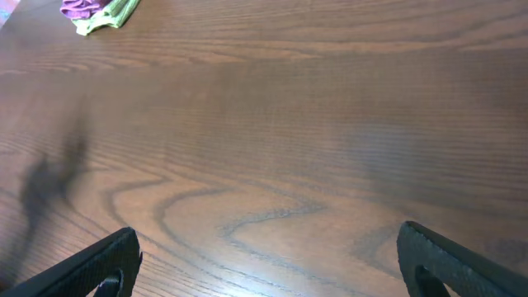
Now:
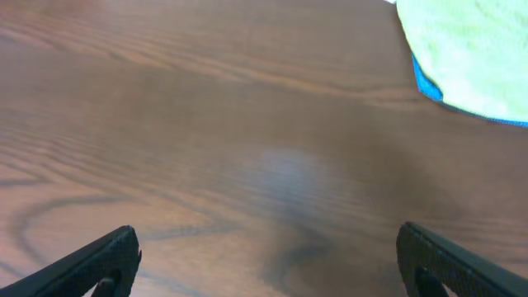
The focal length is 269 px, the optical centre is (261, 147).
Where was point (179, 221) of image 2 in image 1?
[272, 205]
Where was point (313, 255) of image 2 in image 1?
hidden
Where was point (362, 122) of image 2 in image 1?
[458, 76]
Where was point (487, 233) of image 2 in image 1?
out of view
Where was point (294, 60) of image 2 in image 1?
[365, 18]
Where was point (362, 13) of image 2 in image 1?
out of view
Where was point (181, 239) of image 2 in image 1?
[276, 221]
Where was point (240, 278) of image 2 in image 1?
[333, 254]
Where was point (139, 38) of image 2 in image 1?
[210, 37]
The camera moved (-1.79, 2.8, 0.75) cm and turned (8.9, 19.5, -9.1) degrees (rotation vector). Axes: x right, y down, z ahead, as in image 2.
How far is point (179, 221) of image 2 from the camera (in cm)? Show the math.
Match in image 1: (272, 205)
Lens distortion: small
Corrected for the turn = (272, 205) rotated by (-8.9, -19.5, 9.1) degrees = (162, 249)
Shift in y = 249 - 221 = 28 px
Pixels from centre = 249 - 147 = 102 px
Depth = (focal length * move down - pixels from centre * move ahead) / shift = (269 * 2.8 - 102 * 0.75) / 28 = (753.2 - 76.5) / 28 = 676.7 / 28 = 24.2 cm
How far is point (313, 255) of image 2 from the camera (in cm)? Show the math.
Match in image 1: hidden, so can't triangulate
Estimated depth ≈ 23.2 cm
